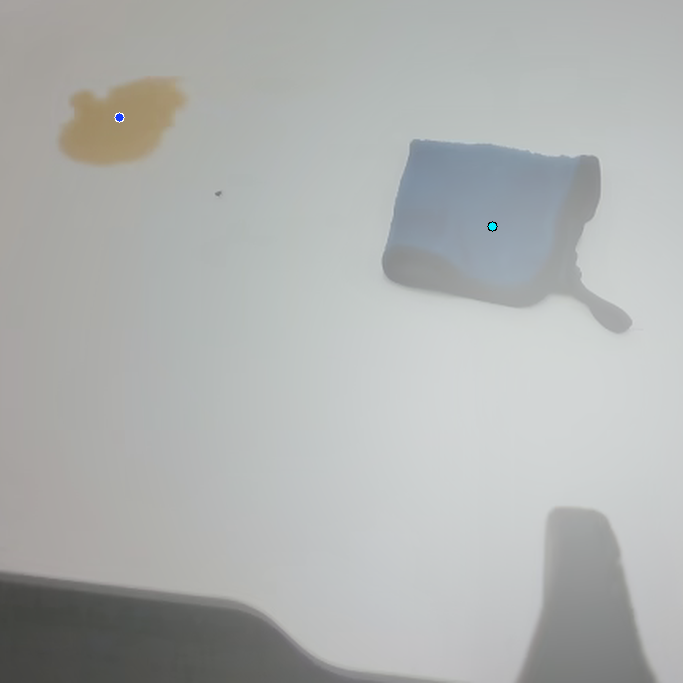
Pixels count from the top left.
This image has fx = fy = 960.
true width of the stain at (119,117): 7.8 cm
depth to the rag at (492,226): 55.7 cm
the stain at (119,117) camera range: 61.7 cm
